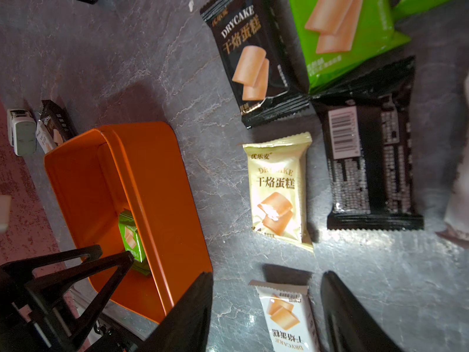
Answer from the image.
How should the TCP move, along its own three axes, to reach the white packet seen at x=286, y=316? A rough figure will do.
The hand-frame displacement from the fingertips to the white packet seen at x=286, y=316 is 2 centimetres to the right, 9 centimetres down and 4 centimetres forward.
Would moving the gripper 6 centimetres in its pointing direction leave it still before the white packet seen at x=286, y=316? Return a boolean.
false
